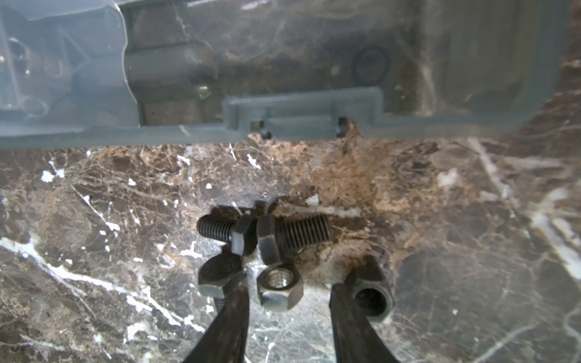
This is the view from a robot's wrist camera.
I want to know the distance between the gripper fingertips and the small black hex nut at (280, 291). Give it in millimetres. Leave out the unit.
6
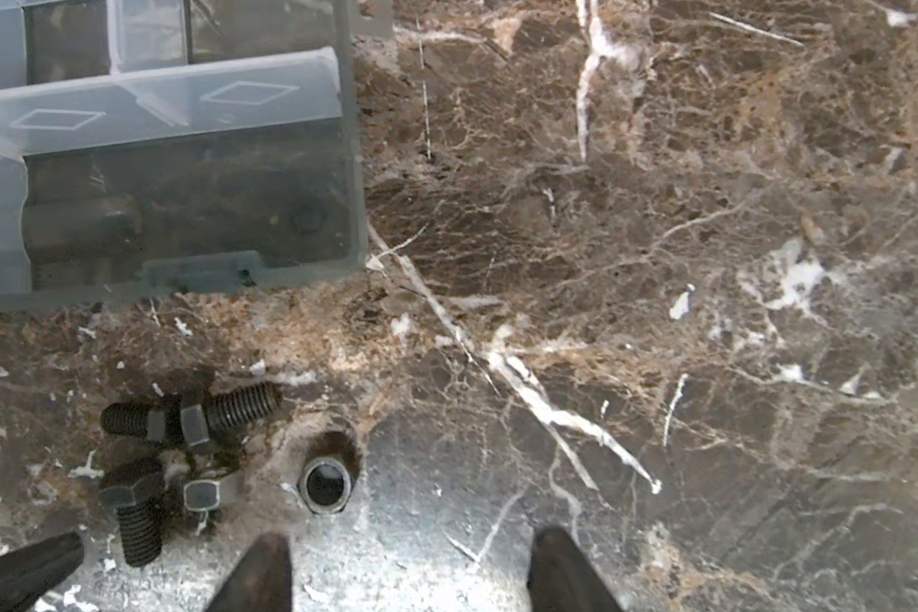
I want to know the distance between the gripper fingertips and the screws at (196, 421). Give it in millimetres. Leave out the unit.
132
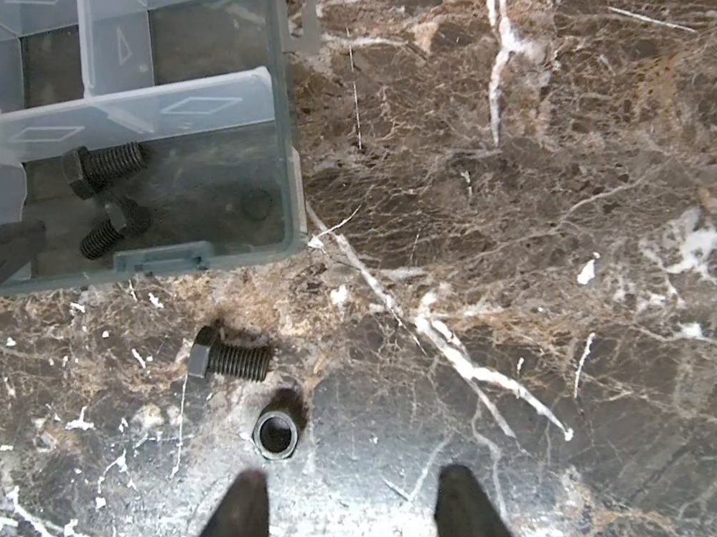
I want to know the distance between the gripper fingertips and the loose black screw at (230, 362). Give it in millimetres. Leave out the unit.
137
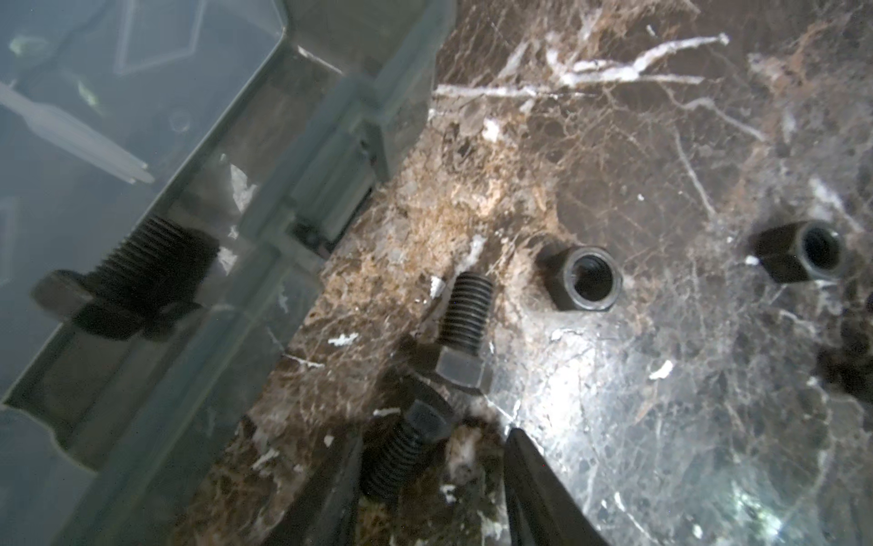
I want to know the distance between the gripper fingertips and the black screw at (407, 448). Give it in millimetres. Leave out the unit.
11
